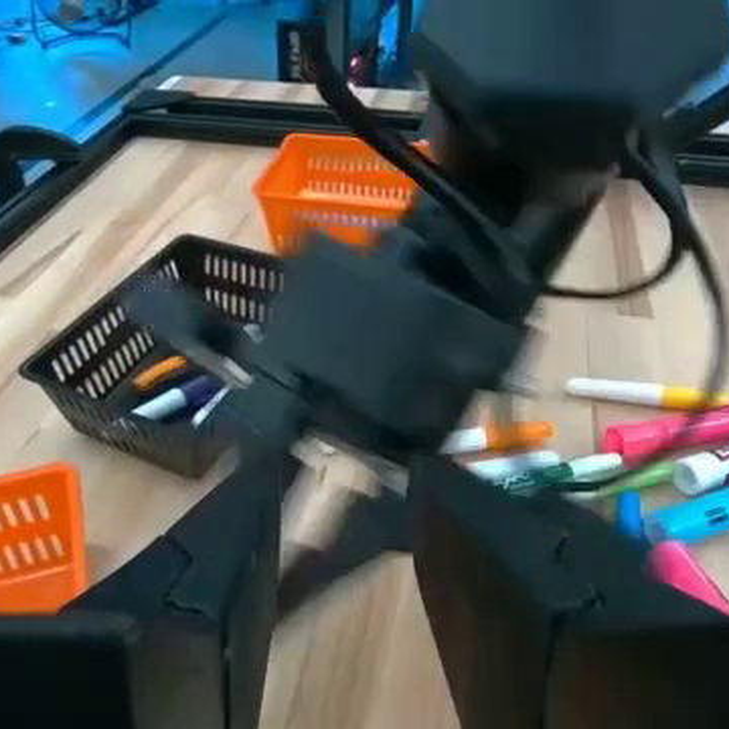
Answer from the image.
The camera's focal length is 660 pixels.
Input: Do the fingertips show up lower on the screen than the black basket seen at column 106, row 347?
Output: Yes.
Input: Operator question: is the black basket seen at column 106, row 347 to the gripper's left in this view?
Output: yes
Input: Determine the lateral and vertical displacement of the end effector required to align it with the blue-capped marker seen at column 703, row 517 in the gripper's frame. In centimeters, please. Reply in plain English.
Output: About 18.1 centimeters right and 11.0 centimeters down.
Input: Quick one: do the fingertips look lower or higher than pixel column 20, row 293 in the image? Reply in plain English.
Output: The fingertips are lower in the image.
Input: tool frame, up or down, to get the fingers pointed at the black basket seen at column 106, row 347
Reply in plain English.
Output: Move the gripper down.
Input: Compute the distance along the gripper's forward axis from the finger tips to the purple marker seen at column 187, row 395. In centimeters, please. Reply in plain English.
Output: 25.5 centimeters or so.
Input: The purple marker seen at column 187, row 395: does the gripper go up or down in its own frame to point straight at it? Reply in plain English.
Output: Go down.
